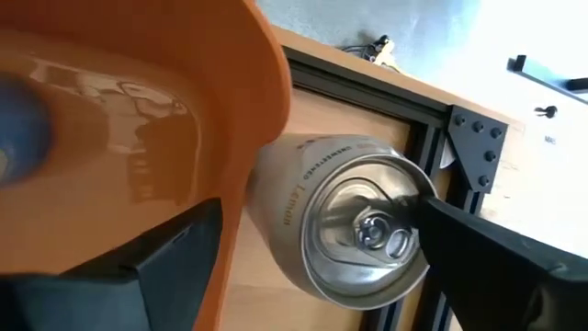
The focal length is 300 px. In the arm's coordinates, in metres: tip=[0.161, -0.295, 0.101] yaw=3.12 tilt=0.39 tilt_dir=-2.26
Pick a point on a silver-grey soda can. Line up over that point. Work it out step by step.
Silver-grey soda can: pixel (335, 187)
Where the gripper would land: (321, 215)
Gap right in the image ≈ 0.001 m
Gap up in the image ≈ 0.012 m
Image right, in the arm's axes = (cos(yaw), sin(yaw)) = (cos(3.12), sin(3.12)) = (-1.000, 0.022)
Image up, in the arm's axes = (-sin(yaw), cos(yaw)) = (-0.022, -1.000)
Move = gap right × image right + gap up × image up = 0.001 × (-1.000, 0.022) + 0.012 × (-0.022, -1.000) = (-0.001, -0.012) m
New position = tip + move = (0.161, -0.295) + (-0.001, -0.012) = (0.160, -0.307) m
Distance to move = √((-0.001)² + (-0.012)²) = 0.012 m
Lined up before moving (within 0.02 m)? 0.012 < 0.02, so yes
